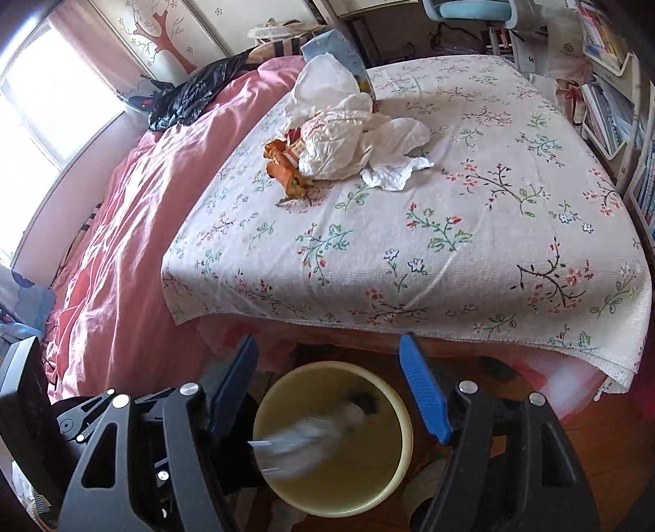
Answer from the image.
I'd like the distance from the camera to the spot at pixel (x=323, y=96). 23.5 centimeters
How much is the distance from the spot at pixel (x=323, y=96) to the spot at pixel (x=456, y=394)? 28.7 centimeters
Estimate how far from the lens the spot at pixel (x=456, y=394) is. 6.8 centimeters
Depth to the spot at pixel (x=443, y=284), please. 13.5 centimeters
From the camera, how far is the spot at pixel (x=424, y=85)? 28.7 centimeters
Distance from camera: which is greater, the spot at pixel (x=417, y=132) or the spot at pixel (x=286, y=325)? The spot at pixel (x=286, y=325)
